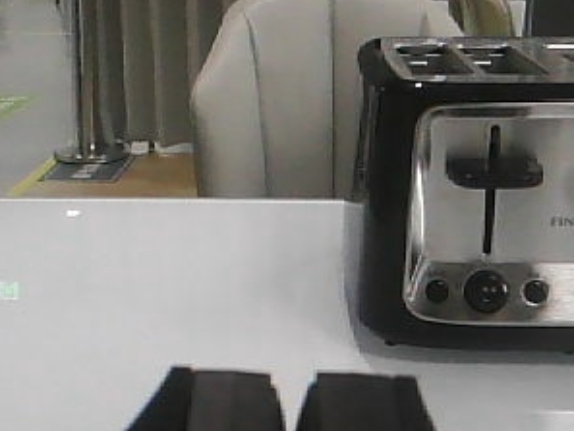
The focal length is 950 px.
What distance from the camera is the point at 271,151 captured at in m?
1.574

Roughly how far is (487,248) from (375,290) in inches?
2.94

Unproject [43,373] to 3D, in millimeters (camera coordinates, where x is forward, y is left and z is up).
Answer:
(587, 150, -98)

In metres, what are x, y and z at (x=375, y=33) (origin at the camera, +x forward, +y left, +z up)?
(1.592, -0.149, 0.305)

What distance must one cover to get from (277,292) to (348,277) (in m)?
0.059

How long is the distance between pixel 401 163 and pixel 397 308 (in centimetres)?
9.2

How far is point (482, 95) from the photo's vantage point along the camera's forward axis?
55.7 centimetres

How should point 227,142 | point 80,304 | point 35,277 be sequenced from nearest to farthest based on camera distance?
1. point 80,304
2. point 35,277
3. point 227,142

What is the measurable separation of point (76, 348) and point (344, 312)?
7.43 inches

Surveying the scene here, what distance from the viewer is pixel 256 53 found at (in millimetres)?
1547

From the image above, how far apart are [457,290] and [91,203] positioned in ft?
1.519

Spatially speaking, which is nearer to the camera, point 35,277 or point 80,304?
point 80,304

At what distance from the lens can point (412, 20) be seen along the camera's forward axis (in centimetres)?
157.7

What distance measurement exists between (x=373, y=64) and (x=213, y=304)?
0.208 meters

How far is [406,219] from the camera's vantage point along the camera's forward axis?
1.889ft

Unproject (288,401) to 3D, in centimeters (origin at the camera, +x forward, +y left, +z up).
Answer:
(55.2, -0.1, -10.8)

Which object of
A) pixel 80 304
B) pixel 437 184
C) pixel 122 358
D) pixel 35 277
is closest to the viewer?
pixel 437 184

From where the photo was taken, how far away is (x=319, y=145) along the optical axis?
1.606 m

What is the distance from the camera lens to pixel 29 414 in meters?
0.540

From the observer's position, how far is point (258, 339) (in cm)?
63.6

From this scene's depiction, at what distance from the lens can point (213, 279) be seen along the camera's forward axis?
739 millimetres

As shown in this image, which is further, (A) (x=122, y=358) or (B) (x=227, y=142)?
(B) (x=227, y=142)
